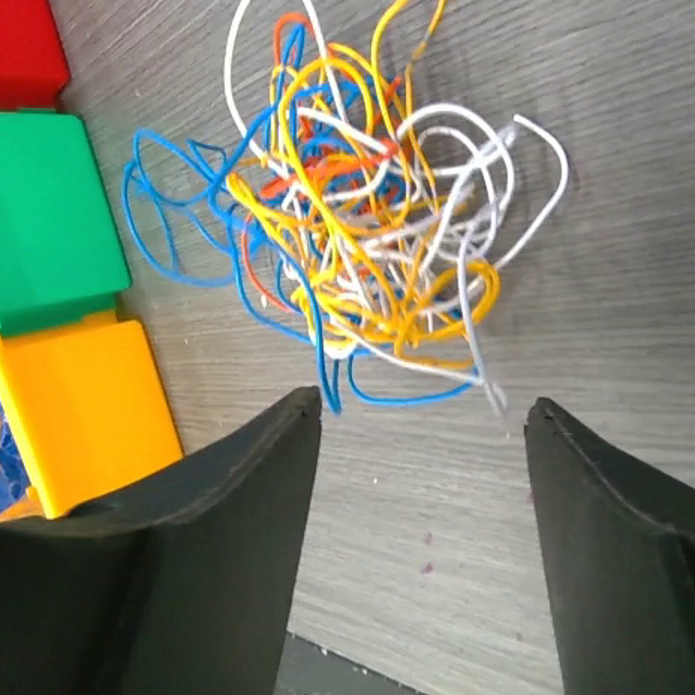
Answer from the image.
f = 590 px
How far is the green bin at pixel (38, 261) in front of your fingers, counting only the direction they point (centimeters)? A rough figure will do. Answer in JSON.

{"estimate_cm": 14}

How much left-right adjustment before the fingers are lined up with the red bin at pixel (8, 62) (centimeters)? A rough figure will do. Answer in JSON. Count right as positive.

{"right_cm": -22}

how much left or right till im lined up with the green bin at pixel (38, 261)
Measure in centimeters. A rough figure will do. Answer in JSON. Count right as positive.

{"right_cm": -20}

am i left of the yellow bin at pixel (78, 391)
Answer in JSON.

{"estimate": false}

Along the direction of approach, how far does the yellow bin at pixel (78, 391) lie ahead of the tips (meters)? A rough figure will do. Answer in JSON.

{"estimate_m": 0.09}

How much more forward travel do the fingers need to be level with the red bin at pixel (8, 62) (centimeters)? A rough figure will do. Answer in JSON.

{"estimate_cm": 22}

